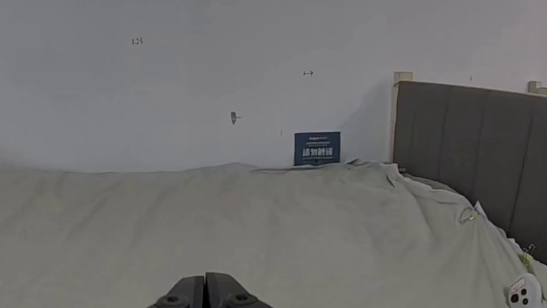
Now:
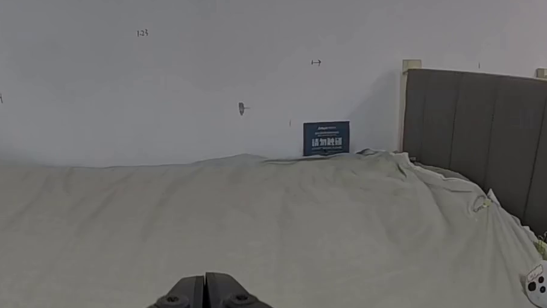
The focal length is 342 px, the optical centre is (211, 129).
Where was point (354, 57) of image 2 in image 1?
[346, 68]
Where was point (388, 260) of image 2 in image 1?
[372, 269]
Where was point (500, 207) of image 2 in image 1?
[487, 219]
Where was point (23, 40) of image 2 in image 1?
[19, 44]
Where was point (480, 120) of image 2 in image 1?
[468, 133]
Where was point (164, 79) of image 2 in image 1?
[158, 87]
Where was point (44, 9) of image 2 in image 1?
[40, 14]
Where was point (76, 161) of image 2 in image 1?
[69, 166]
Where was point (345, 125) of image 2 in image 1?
[336, 136]
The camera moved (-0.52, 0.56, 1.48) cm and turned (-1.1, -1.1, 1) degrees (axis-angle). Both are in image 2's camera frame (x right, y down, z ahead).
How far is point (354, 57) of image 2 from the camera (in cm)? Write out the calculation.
Match in image 1: (346, 68)
Lens distortion: too large to triangulate
Estimated depth ≈ 115.5 cm
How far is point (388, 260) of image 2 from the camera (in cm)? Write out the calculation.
Match in image 1: (372, 269)
Lens distortion: too large to triangulate
Estimated depth ≈ 49.5 cm
